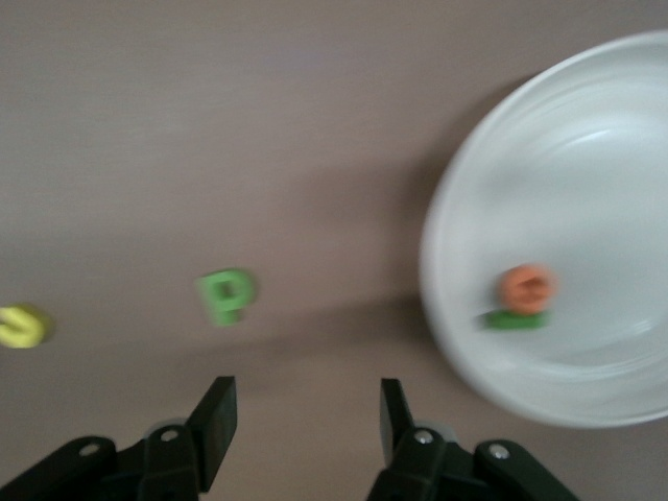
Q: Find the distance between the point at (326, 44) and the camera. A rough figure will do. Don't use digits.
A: twenty centimetres
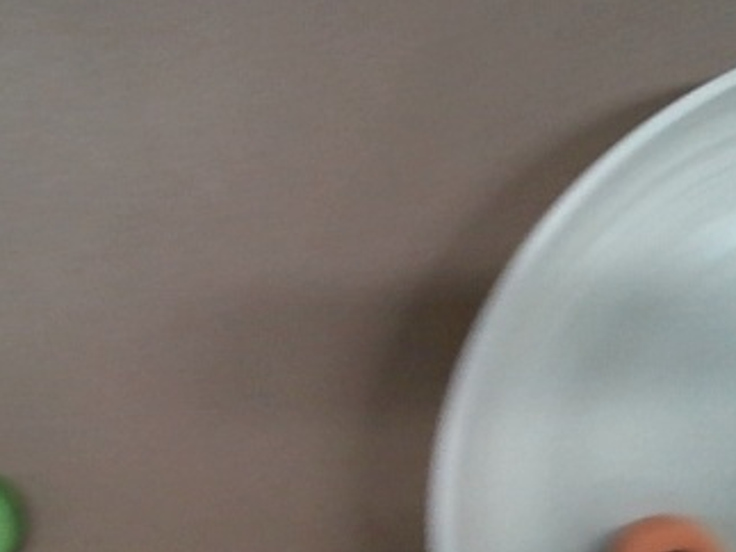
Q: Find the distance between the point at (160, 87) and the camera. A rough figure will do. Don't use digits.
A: twenty centimetres
